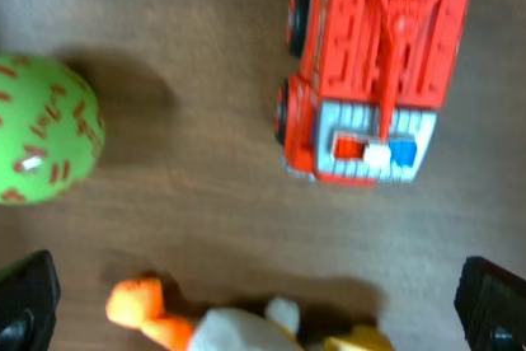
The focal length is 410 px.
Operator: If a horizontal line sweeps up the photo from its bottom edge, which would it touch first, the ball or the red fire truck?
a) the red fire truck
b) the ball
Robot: b) the ball
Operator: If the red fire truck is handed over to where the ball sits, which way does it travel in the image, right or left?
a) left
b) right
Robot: a) left
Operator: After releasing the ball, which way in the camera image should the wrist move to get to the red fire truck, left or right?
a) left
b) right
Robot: b) right
